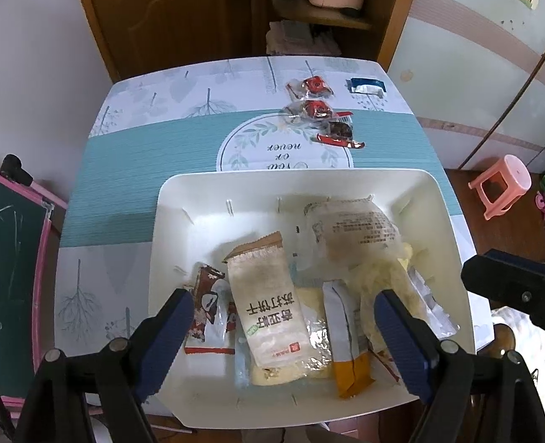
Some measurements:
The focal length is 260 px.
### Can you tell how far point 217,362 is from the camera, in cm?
26

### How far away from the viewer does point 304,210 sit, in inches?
12

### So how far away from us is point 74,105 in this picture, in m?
0.87

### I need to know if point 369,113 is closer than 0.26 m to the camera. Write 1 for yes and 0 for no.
0

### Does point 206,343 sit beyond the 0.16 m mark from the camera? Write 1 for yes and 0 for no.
1

